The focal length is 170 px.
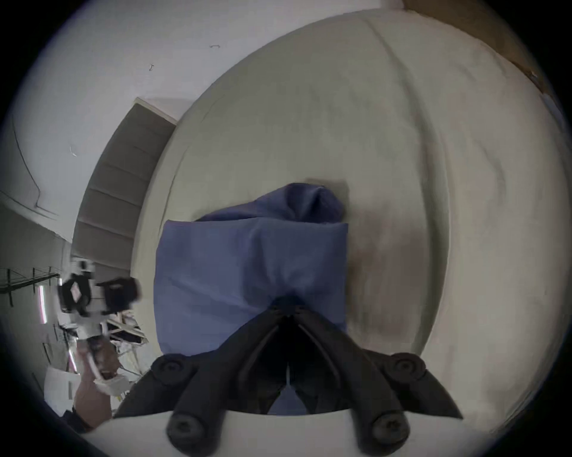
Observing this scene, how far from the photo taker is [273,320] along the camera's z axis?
79mm

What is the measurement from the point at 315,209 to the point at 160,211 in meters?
0.43

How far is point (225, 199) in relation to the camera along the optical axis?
19.9cm

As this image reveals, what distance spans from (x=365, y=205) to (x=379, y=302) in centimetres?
6.5

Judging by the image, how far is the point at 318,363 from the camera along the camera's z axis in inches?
2.52

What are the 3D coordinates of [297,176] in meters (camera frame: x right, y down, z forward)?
(0.010, -0.047, 0.147)

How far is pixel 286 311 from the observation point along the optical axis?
0.286 ft

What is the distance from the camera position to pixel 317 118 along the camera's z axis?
0.15 meters

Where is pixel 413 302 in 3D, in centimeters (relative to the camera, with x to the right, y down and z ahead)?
(7.7, 4.5, 7.6)

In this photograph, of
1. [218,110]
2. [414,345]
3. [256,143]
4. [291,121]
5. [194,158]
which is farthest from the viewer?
[218,110]

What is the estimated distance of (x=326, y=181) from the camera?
12.9 centimetres

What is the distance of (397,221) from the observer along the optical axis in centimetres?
9.4

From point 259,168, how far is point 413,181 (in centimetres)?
15.0

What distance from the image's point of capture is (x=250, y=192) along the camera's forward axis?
176mm

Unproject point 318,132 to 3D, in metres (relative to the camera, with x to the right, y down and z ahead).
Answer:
(0.032, -0.094, 0.147)

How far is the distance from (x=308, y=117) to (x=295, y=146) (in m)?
0.04

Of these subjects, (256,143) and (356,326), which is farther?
(256,143)

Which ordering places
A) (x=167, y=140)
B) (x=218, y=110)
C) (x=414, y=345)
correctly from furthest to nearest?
(x=167, y=140) > (x=218, y=110) > (x=414, y=345)

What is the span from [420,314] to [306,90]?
26.8cm

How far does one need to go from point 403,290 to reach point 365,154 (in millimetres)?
103

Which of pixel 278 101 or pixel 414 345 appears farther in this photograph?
pixel 278 101

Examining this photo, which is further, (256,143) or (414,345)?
(256,143)

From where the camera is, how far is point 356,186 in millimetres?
115
